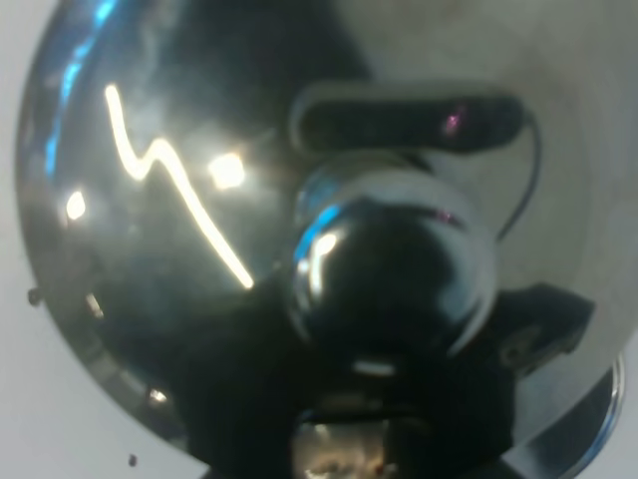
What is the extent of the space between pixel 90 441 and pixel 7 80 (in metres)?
0.14

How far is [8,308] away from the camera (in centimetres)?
22.7

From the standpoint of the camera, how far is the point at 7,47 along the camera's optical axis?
0.21 metres

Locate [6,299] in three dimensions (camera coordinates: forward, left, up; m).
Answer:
(0.226, 0.116, -0.022)

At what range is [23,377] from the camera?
0.766 ft

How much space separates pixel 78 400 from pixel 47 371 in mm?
16

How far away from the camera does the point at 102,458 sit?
24.3 cm

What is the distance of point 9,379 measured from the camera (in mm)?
232

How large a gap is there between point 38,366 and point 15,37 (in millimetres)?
120

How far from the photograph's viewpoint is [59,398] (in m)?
0.24

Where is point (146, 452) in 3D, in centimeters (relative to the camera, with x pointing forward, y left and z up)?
(24.5, 7.0, -8.5)

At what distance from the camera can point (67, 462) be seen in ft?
0.79

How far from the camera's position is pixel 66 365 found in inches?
9.21

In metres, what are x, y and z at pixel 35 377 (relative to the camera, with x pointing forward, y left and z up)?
(0.233, 0.109, -0.052)

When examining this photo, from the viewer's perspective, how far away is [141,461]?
24.6 centimetres
